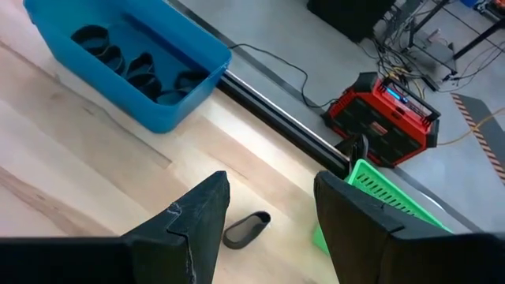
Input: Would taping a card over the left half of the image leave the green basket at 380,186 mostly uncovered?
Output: Yes
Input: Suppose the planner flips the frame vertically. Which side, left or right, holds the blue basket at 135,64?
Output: Left
